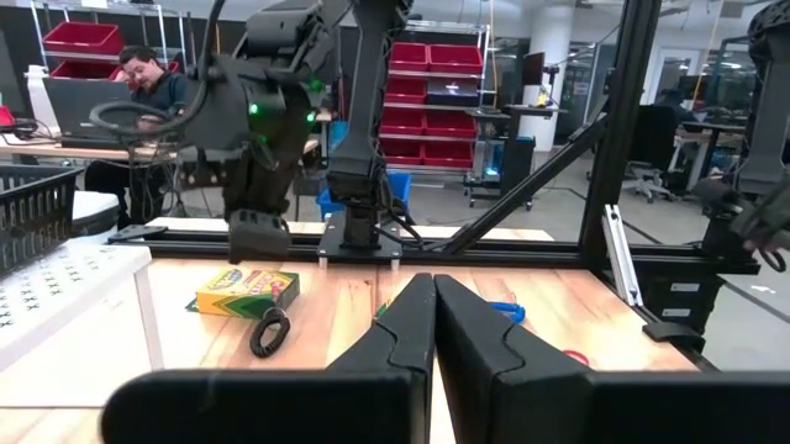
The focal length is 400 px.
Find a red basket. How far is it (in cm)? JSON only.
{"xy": [75, 37], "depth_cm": 352.3}
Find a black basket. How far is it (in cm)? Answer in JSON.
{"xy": [37, 186], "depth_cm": 25.0}
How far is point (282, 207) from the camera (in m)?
0.43
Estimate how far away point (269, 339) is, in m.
0.42
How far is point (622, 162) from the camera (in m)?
0.57
